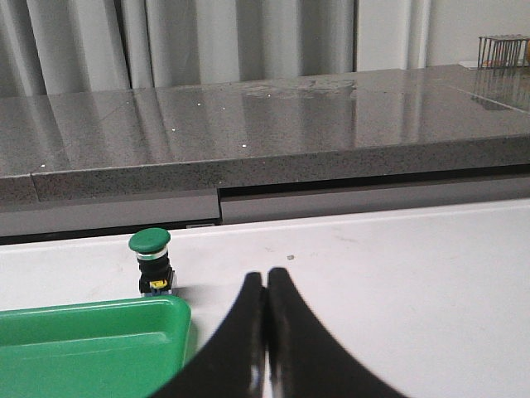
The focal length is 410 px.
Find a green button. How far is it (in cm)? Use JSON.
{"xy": [151, 261], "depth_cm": 38.3}
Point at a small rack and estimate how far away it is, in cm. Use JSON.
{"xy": [504, 49], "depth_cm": 105.6}
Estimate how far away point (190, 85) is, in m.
1.12
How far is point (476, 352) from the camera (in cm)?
33.9
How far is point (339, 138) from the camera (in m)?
0.57
